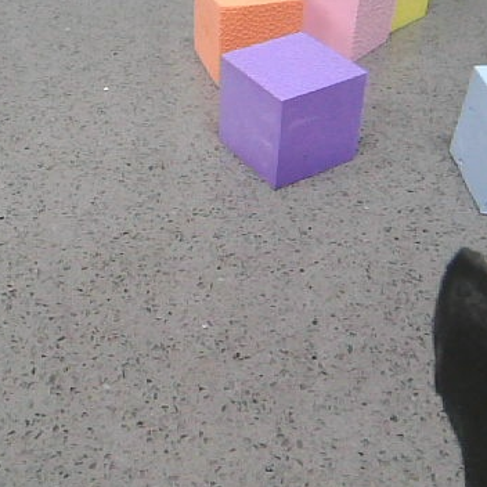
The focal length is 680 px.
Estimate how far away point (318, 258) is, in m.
0.34
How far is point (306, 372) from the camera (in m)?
0.29
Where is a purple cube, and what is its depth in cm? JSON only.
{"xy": [292, 94], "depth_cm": 35.3}
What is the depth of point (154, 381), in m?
0.28
